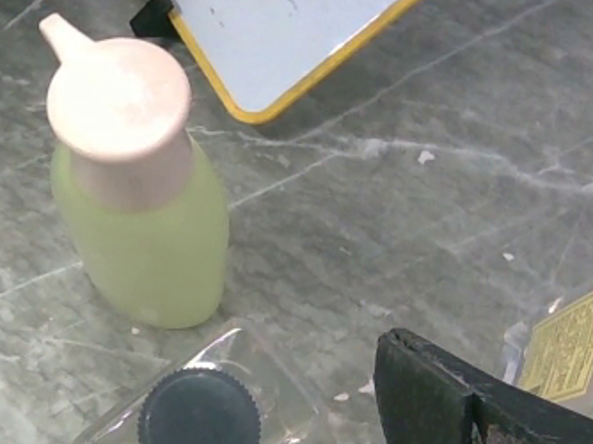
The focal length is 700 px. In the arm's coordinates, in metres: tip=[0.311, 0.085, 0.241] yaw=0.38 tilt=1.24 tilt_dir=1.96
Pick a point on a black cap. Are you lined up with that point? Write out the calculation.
Black cap: at (199, 425)
Spot straight below the gripper: (186, 381)
Gap right in the picture ~ 0.004 m
Gap up in the picture ~ -0.012 m
Picture right, in the arm's axes = (cos(yaw), sin(yaw)) = (cos(0.38), sin(0.38)) = (0.929, 0.371)
Picture up, in the arm's axes = (-sin(yaw), cos(yaw)) = (-0.371, 0.929)
Move = gap right * picture right + gap up * picture up = 0.004 * (0.929, 0.371) + (-0.012) * (-0.371, 0.929) = (0.008, -0.010) m
New position = tip + move = (0.311, 0.085) + (0.008, -0.010) = (0.319, 0.075) m
Length of the move = sqrt(0.008**2 + (-0.010)**2) = 0.013 m
Lined up (within 0.02 m)? 0.013 < 0.02, so yes
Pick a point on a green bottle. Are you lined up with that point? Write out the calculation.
Green bottle: at (139, 194)
Spot straight below the gripper: (186, 381)
Gap right in the picture ~ -0.018 m
Gap up in the picture ~ 0.071 m
Picture right, in the arm's axes = (cos(yaw), sin(yaw)) = (cos(0.38), sin(0.38)) = (0.929, 0.371)
Picture up, in the arm's axes = (-sin(yaw), cos(yaw)) = (-0.371, 0.929)
Move = gap right * picture right + gap up * picture up = -0.018 * (0.929, 0.371) + 0.071 * (-0.371, 0.929) = (-0.043, 0.059) m
New position = tip + move = (0.311, 0.085) + (-0.043, 0.059) = (0.268, 0.144) m
Length of the move = sqrt((-0.043)**2 + 0.059**2) = 0.073 m
Lined up (within 0.02 m)? 0.073 >= 0.02, so no
